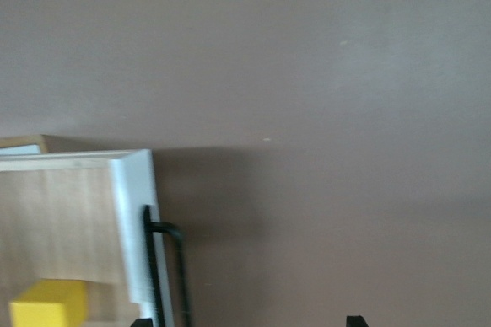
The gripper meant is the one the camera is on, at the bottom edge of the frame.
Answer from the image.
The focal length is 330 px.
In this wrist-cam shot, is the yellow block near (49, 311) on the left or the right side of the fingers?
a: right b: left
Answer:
b
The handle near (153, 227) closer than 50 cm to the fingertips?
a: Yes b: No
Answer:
a
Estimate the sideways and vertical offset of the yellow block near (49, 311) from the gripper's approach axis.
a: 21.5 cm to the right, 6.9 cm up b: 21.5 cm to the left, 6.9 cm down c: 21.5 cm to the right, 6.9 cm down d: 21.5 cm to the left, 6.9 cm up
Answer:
b
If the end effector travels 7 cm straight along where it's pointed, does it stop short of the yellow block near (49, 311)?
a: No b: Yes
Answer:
b
